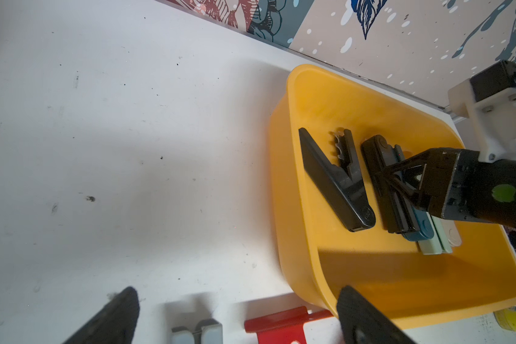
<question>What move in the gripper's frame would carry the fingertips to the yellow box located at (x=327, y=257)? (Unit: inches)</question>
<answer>Right: 4.2 in; down: 3.8 in; forward: 4.5 in.</answer>
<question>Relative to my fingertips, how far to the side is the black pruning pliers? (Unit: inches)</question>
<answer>Right: 4.9 in.</answer>
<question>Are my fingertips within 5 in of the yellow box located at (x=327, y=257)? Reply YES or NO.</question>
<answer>NO.</answer>
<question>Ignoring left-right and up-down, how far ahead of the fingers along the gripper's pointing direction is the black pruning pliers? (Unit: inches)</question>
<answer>6.1 in.</answer>
